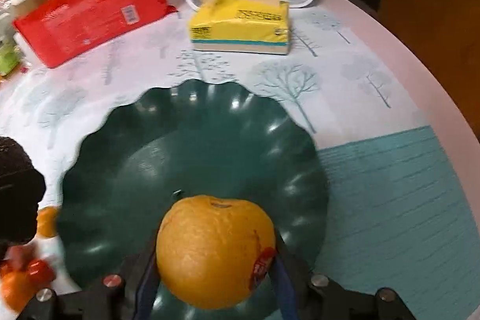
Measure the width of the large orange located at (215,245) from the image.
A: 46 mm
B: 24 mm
A

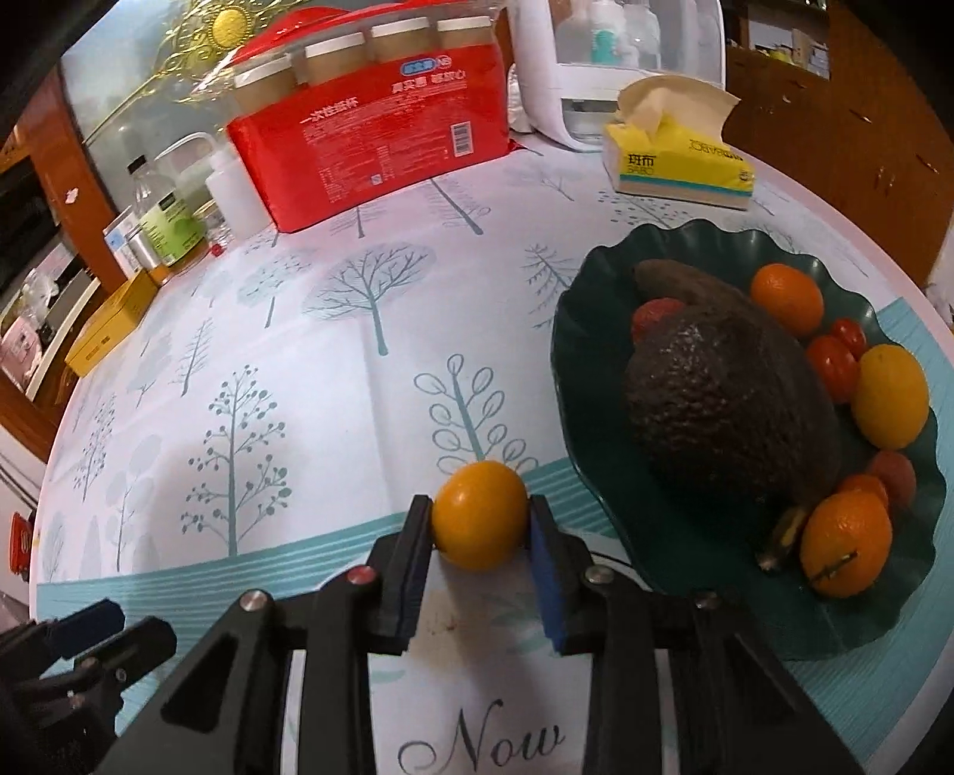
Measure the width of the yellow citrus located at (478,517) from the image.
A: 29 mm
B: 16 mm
A

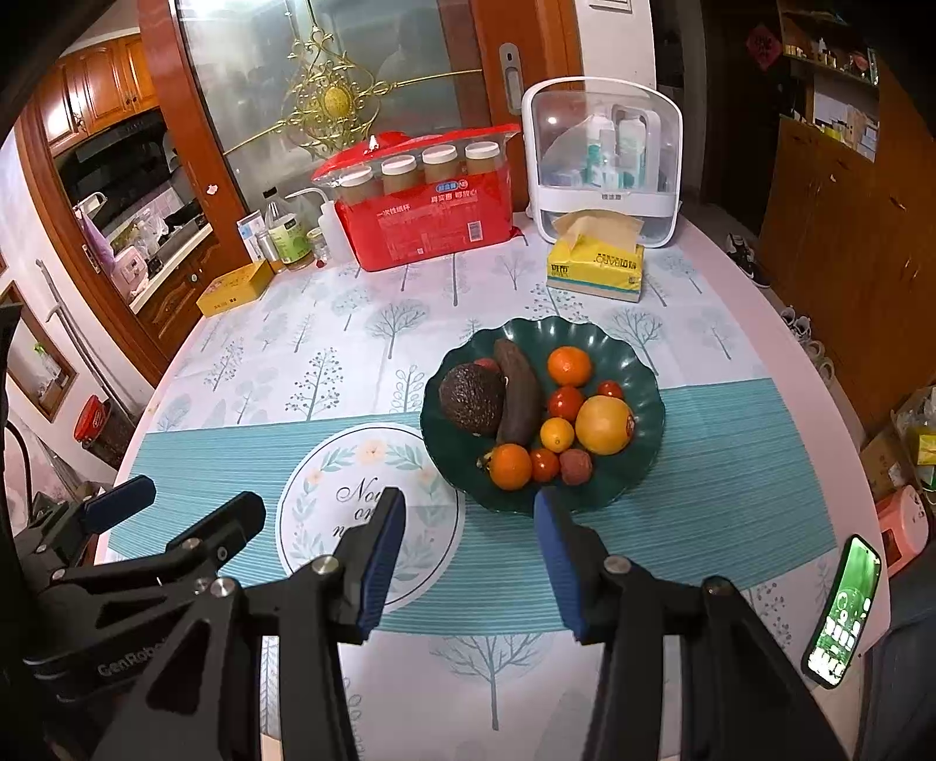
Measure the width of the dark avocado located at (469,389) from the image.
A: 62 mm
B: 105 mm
A

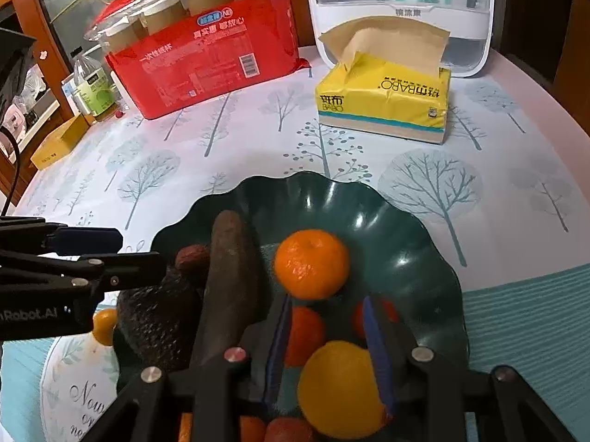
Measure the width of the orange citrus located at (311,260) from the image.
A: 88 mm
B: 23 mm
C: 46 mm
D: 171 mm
C

